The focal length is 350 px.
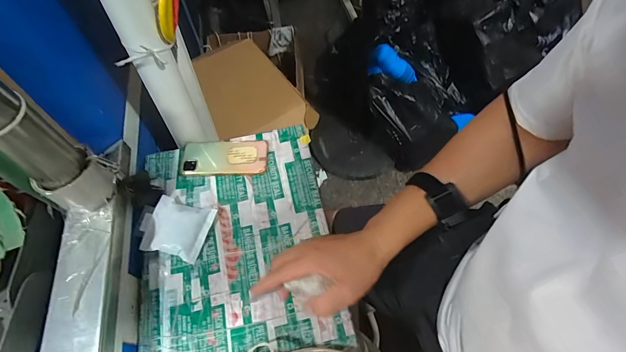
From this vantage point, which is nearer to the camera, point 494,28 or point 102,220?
point 102,220

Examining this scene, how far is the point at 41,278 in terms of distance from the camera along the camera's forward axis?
1.663 feet

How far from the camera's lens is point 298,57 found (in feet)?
3.88

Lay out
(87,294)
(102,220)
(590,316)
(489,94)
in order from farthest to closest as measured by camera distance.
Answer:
1. (489,94)
2. (102,220)
3. (87,294)
4. (590,316)

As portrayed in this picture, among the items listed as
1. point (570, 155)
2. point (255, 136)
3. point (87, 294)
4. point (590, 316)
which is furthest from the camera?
point (255, 136)

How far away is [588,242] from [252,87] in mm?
1077

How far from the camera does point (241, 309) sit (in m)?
0.53

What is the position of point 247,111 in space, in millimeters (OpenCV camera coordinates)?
(-234, -231, 1234)

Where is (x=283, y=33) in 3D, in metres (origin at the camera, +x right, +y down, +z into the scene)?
(-0.109, -0.519, 1.260)

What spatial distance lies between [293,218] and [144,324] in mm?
279

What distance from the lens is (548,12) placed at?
1.19m

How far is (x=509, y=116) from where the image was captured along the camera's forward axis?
39.9cm

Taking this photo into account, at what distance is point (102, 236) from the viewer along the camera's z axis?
1.691 feet

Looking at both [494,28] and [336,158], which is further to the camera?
[336,158]

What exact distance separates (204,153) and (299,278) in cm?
36.5

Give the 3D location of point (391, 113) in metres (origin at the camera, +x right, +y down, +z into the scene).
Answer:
(0.289, -0.229, 1.271)

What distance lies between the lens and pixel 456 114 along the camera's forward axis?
1.34 metres

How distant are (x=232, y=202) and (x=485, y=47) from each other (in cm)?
108.2

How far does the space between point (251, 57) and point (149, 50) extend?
64.3 cm

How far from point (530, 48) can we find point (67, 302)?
1.50m

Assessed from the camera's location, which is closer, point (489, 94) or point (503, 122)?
point (503, 122)

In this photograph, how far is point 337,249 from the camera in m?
0.41

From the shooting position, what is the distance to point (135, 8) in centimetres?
50.2
